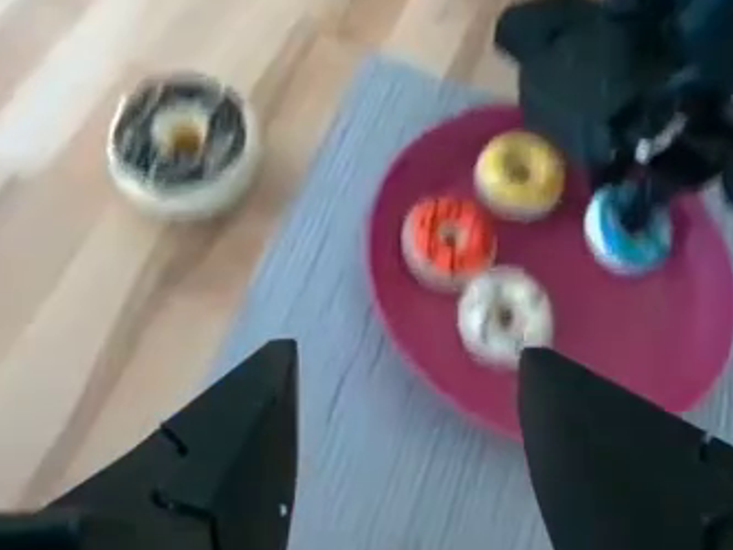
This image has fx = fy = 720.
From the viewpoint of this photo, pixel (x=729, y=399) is 38.2 centimeters away.
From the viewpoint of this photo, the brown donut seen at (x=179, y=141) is 37.8 centimeters away.
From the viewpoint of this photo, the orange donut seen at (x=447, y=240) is 37.8 centimeters away.
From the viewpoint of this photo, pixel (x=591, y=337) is 38.3 centimeters away.
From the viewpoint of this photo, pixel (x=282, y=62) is 44.2 centimeters away.
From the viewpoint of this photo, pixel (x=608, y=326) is 38.6 centimeters away.
